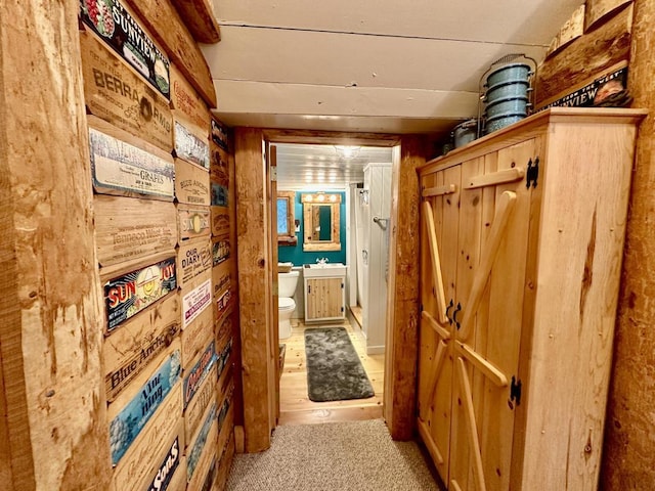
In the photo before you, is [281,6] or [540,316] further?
[281,6]

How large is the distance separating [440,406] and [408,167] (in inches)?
57.7

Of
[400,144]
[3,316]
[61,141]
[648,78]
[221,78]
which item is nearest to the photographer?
[3,316]

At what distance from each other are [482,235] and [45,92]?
132cm

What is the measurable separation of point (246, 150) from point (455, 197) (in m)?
1.22

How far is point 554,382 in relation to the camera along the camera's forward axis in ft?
2.88

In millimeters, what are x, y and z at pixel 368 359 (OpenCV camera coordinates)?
(482, 1326, 3037)

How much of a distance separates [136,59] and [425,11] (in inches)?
41.3

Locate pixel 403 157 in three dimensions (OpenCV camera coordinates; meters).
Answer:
(0.50, -0.58, 1.71)

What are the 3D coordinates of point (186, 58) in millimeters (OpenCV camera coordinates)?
(-532, -706, 988)

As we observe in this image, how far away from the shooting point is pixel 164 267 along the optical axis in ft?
2.82

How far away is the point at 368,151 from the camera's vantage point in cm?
261

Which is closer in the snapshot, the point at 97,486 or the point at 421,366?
the point at 97,486

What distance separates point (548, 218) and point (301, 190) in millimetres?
3777

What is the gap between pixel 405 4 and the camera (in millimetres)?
1007

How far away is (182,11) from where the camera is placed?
36.9 inches

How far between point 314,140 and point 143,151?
1126 mm

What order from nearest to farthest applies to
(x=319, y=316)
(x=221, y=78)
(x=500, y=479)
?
(x=500, y=479) → (x=221, y=78) → (x=319, y=316)

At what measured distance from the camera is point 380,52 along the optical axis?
3.84 feet

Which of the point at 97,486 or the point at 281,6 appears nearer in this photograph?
the point at 97,486

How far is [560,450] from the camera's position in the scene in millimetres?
910

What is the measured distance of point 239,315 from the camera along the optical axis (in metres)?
1.68

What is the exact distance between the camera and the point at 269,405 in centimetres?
182
